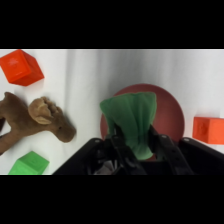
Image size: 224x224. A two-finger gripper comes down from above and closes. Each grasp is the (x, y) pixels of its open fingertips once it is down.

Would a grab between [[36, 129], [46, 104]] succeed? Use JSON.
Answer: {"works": true}

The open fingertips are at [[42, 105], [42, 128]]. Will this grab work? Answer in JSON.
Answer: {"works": true}

